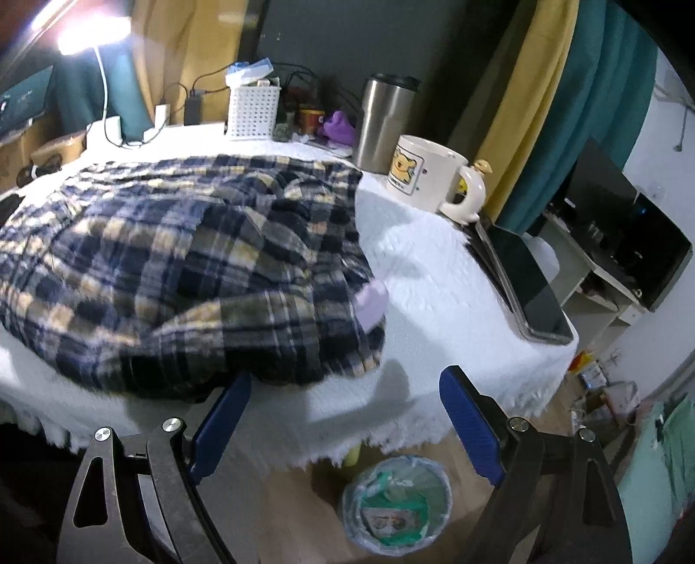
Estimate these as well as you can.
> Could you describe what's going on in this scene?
A two-fingered gripper faces a table covered with a white cloth, where a piece of plaid fabric is spread out. Along the back and right of the table are a lit lamp, a small basket, a tumbler, a mug and a phone-like device. A lined bin sits on the floor below, and curtains and another desk with a screen are visible around the table.
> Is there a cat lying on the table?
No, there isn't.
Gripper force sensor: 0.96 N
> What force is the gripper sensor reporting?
The gripper force sensor reports 0.96 N.
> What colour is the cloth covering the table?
The cloth covering the table is white.
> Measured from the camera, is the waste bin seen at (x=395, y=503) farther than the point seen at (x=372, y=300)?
Yes.
